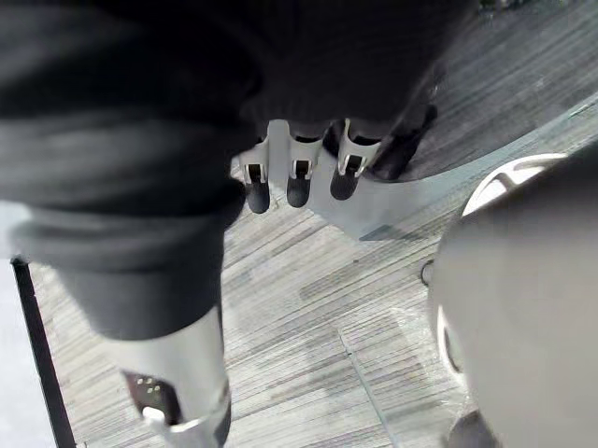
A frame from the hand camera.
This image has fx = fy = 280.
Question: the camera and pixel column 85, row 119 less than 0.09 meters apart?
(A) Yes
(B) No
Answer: (A)

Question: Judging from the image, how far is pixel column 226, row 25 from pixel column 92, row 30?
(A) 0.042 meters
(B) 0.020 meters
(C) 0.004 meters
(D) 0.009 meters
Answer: (B)

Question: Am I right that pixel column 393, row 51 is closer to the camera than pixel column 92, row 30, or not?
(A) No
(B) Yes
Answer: (A)

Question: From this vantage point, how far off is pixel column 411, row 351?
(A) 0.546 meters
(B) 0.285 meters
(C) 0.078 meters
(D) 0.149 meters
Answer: (A)

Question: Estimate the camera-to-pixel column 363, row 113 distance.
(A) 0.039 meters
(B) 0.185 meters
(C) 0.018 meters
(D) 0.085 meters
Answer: (D)

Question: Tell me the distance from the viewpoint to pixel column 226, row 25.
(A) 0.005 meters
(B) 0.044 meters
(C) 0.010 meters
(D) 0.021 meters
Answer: (B)

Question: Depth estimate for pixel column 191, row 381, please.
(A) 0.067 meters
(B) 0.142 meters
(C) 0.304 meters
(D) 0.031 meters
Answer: (A)

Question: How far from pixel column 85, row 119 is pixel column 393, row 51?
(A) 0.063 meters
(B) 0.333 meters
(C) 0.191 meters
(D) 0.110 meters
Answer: (A)

